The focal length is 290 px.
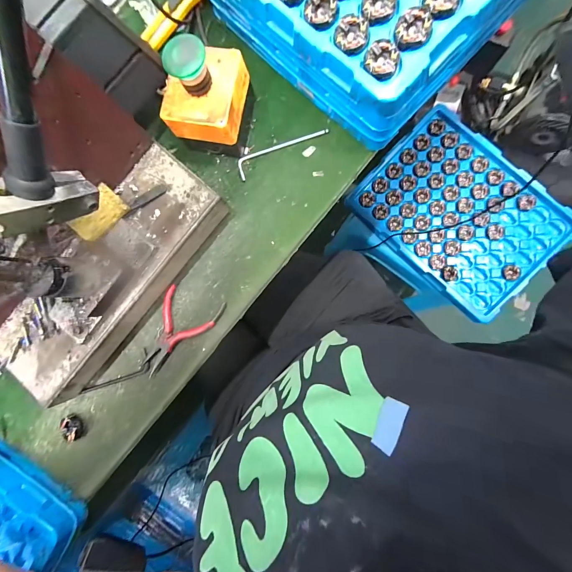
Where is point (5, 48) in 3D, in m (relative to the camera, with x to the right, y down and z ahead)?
(-0.124, -0.105, 0.128)

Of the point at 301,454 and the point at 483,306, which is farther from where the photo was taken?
the point at 483,306

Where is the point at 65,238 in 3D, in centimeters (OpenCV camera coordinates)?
(-23.2, -5.0, 30.3)

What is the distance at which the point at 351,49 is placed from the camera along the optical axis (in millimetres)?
268

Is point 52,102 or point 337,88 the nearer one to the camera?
point 52,102

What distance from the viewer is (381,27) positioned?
268 mm

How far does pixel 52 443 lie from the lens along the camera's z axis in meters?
0.367

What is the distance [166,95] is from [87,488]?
18.55 inches

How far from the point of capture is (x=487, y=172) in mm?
575

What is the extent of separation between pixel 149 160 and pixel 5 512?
17.94 inches

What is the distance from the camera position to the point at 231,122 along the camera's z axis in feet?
0.955

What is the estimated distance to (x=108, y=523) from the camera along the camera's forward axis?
1.823 ft

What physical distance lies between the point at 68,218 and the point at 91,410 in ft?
0.907

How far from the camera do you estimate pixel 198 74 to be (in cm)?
26.6

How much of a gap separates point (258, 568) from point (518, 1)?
0.550 meters

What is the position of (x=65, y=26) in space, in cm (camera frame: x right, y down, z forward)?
(-16.0, -18.8, 21.0)

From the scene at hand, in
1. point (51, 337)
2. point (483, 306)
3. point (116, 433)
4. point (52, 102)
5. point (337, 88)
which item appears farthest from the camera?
point (483, 306)

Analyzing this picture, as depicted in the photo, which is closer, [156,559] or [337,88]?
[337,88]

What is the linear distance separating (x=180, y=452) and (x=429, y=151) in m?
0.907

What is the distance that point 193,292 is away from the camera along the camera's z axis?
0.345 metres

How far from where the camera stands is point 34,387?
316 mm

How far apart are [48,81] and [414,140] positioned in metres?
0.597

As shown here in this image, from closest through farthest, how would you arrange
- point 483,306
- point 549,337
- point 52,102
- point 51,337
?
point 549,337, point 52,102, point 51,337, point 483,306
